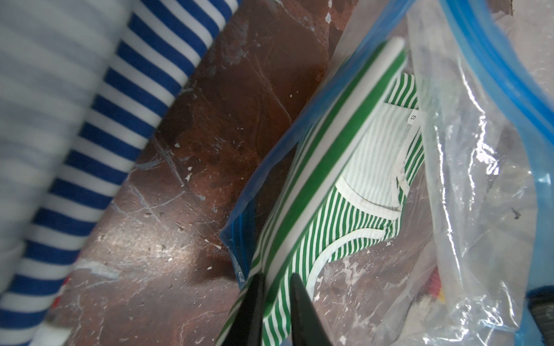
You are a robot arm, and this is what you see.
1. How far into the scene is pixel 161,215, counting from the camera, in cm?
~12.6 cm.
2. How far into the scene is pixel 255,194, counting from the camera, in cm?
~15.9 cm.
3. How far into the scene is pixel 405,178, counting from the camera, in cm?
~24.2 cm.
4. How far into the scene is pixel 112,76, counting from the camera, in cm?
~6.5 cm.
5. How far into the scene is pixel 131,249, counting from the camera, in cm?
~12.3 cm.
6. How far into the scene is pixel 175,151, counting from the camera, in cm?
~12.1 cm.
